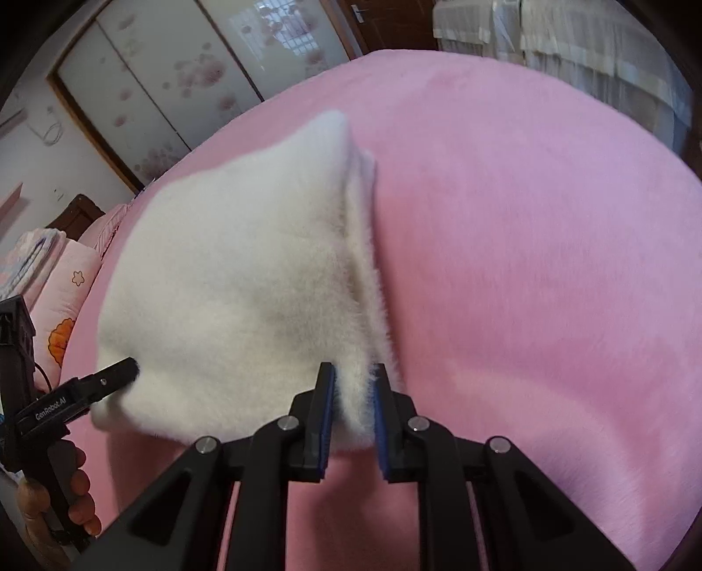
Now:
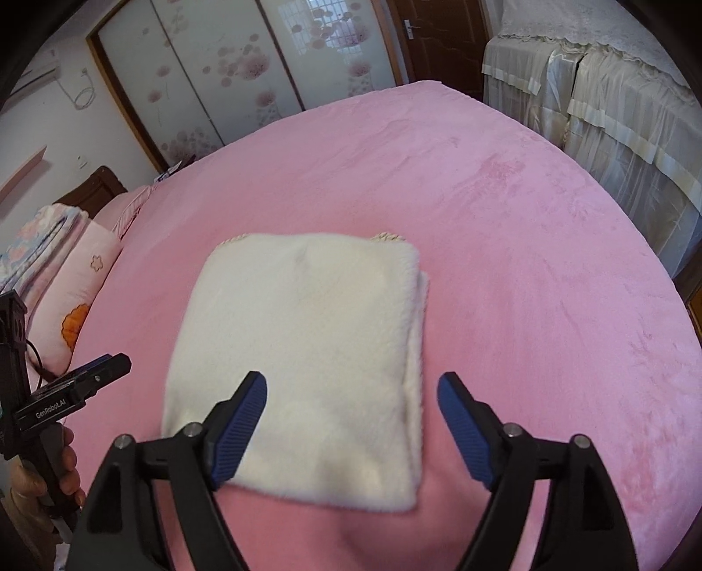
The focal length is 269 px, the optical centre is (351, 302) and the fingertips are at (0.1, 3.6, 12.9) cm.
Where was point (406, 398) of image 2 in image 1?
[351, 258]
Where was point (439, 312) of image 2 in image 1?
[391, 178]
